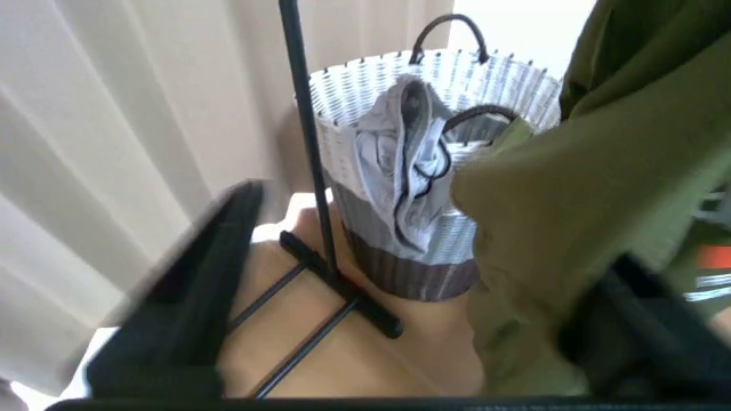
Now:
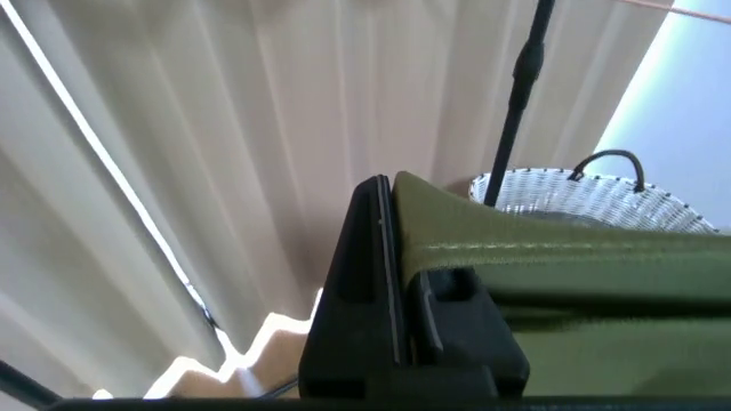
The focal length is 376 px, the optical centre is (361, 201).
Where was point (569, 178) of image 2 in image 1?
[410, 63]
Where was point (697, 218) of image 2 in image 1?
[543, 73]
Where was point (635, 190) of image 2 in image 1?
[480, 60]
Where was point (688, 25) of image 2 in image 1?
out of view
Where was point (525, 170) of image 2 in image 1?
[359, 62]
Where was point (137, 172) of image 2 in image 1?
out of view
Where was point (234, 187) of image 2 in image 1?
out of view
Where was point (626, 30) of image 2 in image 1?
out of view
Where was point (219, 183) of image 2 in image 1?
out of view
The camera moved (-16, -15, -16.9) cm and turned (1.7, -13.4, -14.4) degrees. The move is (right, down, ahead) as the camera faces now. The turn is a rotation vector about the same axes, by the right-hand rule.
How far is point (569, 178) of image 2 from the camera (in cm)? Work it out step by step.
Same point in image 1: (410, 63)
Lens distortion: small
Corrected for the turn = (410, 63) rotated by (-1.7, 13.4, 14.4) degrees = (537, 95)
Parallax in y = 95 − 178 = -83 px
Pixels from centre = 95 − 201 = -106 px
Depth = (focal length × move down − pixels from centre × move ahead) / parallax = (376 × (-15) − (-106) × (-16.9)) / (-83) = (-5640 − 1791.4) / (-83) = -7431.4 / (-83) = 89.5 cm
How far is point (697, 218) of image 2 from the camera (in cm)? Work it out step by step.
Same point in image 1: (543, 73)
Lens distortion: small
Corrected for the turn = (543, 73) rotated by (-1.7, 13.4, 14.4) degrees = (696, 134)
Parallax in y = 134 − 218 = -84 px
Pixels from centre = 134 − 201 = -67 px
Depth = (focal length × move down − pixels from centre × move ahead) / parallax = (376 × (-15) − (-67) × (-16.9)) / (-84) = (-5640 − 1132.3) / (-84) = -6772.3 / (-84) = 80.6 cm
